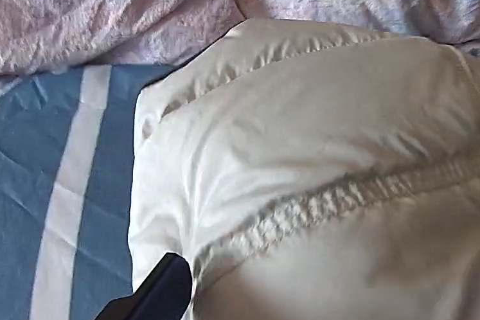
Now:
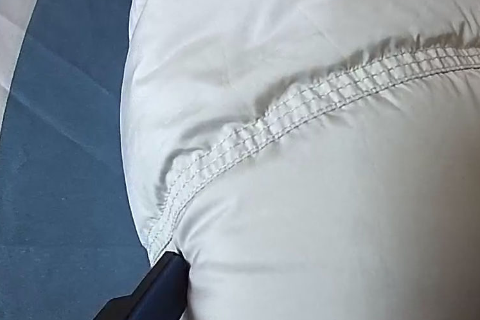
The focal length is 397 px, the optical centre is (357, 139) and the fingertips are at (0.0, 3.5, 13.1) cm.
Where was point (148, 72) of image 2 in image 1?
[133, 234]
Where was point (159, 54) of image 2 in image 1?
[138, 222]
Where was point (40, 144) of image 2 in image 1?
[101, 285]
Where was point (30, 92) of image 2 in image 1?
[91, 246]
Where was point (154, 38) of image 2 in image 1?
[135, 208]
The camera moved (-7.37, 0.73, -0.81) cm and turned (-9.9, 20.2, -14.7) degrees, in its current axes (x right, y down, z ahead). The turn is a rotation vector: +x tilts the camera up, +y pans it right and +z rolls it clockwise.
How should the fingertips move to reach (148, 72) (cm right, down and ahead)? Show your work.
Match in image 1: (133, 234)
Lens distortion: too large to triangulate
Depth ~ 11.8 cm
Right of the camera ~ -7.0 cm
Down from the camera ~ -2.2 cm
From the fingertips = (right, down, depth) - fingertips = (-7.0, -2.2, 11.8) - (0.0, 3.5, 13.1) = (-7.0, -5.7, -1.3) cm
Between the fingers? no
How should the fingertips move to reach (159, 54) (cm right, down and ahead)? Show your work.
Match in image 1: (138, 222)
Lens distortion: too large to triangulate
Depth ~ 11.9 cm
Right of the camera ~ -6.6 cm
Down from the camera ~ -2.8 cm
From the fingertips = (right, down, depth) - fingertips = (-6.6, -2.8, 11.9) - (0.0, 3.5, 13.1) = (-6.6, -6.3, -1.2) cm
Between the fingers? no
